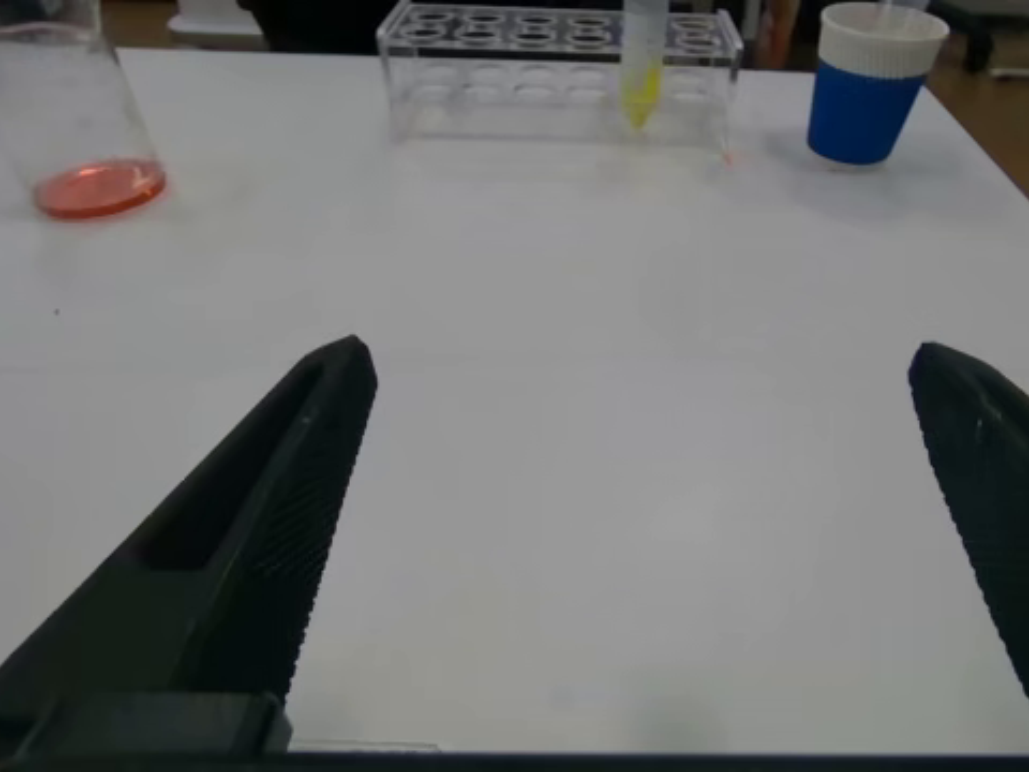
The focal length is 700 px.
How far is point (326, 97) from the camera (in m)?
0.549
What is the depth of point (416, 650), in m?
0.230
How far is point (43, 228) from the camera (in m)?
0.404
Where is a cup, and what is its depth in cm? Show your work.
Location: (880, 39)
Opposite edges: (816, 79), (918, 91)
Size in pixels = √((918 - 816)² + (91 - 79)²) = 103 px
Actual size ≈ 6.4 cm
Depth = focal length · actual size / size in pixels = 700 · 6.4 / 103 = 43.5 cm
